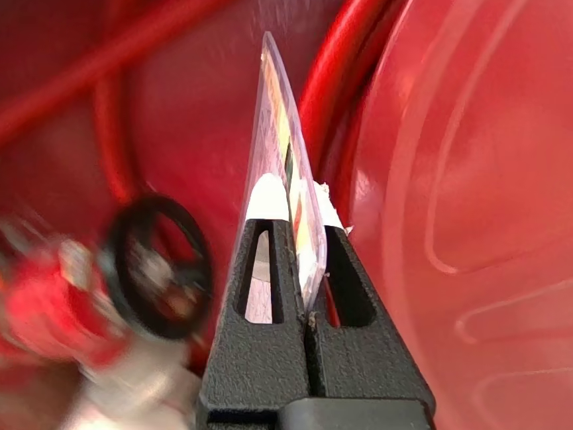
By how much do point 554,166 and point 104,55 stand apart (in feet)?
0.837

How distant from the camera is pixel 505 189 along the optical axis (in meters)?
0.199

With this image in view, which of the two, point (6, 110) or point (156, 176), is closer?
point (6, 110)

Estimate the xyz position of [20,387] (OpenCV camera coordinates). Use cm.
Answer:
(-29.3, 19.0, 45.0)

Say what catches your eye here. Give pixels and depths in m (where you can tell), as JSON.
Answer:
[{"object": "card", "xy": [279, 128]}, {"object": "red hose reel", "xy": [522, 167], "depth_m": 0.195}]

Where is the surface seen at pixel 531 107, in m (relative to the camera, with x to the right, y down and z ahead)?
(0.102, -0.045, 0.185)

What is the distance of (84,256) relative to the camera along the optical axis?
331 millimetres

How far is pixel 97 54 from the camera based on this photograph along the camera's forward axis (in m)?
0.264

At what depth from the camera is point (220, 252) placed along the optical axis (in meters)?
0.378

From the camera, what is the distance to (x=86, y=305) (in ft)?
1.046

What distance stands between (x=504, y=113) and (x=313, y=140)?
84 millimetres

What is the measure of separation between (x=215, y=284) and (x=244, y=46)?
18.8 cm

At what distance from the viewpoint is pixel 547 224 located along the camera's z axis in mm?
203

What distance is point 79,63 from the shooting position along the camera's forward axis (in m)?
0.269

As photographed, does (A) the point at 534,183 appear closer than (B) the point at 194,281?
Yes

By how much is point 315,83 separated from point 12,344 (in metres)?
0.349

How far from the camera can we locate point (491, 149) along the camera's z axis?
0.193 meters

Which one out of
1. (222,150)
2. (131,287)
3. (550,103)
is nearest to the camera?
(550,103)
